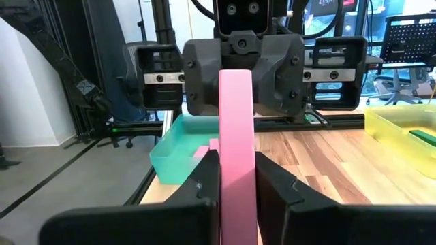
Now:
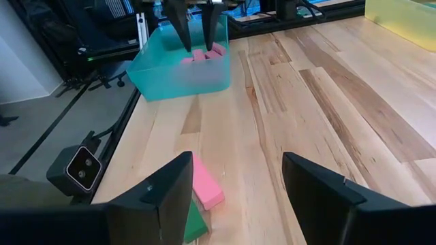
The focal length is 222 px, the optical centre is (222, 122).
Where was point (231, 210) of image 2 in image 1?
out of view
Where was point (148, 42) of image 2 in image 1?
[170, 129]
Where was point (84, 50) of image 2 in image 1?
[112, 120]
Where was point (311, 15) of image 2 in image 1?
[318, 122]
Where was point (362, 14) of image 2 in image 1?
[362, 128]
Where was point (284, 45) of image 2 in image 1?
[292, 147]
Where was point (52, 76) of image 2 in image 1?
[67, 128]
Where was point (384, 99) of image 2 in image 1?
hidden
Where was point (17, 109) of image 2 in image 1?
[23, 154]
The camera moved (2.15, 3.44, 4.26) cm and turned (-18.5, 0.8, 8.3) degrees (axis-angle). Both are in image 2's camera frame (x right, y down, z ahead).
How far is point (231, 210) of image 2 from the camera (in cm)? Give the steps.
In image 1: out of view, so can't triangulate
Depth by eye ~ 22.9 cm
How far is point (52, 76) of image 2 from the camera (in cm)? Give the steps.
In image 1: (67, 128)
Lens distortion: small
Without the rotation = (67, 128) rotated by (18.5, -0.8, -8.3) degrees = (55, 78)
Disparity in x = 55 - 52 = 3 px, too small to triangulate
Depth by eye ~ 280.1 cm
